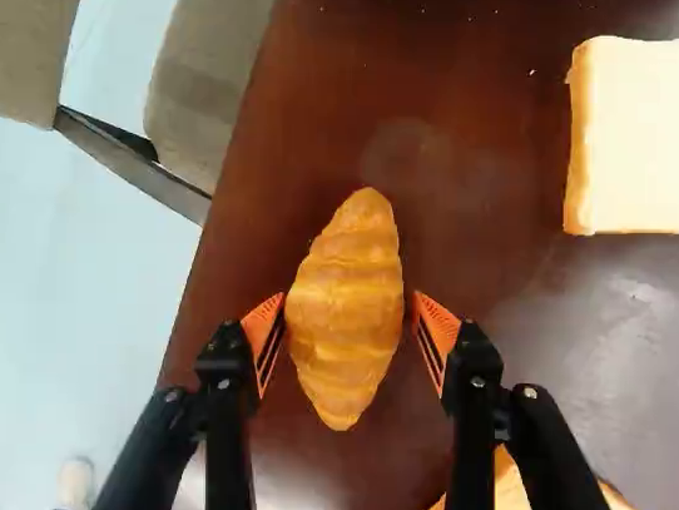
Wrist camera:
Input: 9 centimeters — is the surface at (678, 5) closer than that to the camera? True or false?
Output: False
Input: Find which of the surface at (46, 328) and the croissant @ (347, 305) lies farther from the camera.
Output: The surface at (46, 328)
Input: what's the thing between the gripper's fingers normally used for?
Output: eating, as a snack or breakfast
Input: Which of the surface at (18, 480) or the surface at (189, 194) is the shorter distance from the camera?
Output: The surface at (189, 194)
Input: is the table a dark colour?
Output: yes, it's dark brown
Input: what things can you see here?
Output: a croissant between two black and orange gripper fingers, a slice of white bread, part of another bread-like item, a dark brown table, and what looks like a chair beside it.
Input: Please report the distance between the lens and the surface at (187, 255).
Output: 94.4 centimeters
